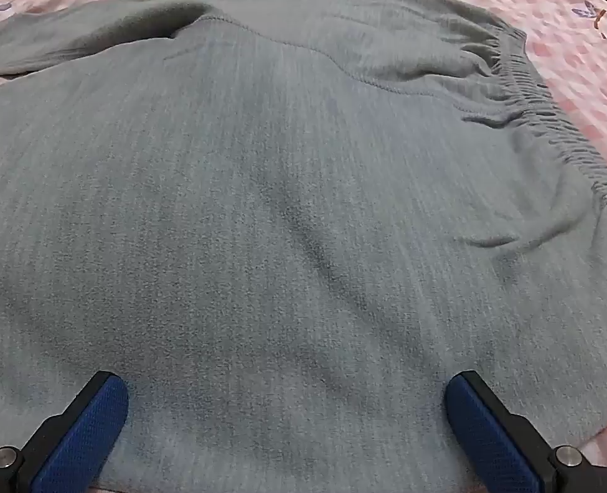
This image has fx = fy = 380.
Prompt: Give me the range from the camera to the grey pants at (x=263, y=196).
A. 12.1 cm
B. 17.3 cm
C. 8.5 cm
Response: A

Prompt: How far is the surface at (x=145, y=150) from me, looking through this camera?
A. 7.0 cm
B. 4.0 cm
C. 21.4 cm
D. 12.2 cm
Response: D

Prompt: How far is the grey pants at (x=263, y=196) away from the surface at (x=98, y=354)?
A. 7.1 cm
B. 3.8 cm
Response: A

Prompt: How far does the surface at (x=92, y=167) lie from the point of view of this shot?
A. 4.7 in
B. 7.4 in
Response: A

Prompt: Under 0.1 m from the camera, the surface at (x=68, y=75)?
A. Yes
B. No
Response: B

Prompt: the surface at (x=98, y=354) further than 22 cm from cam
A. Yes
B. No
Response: B

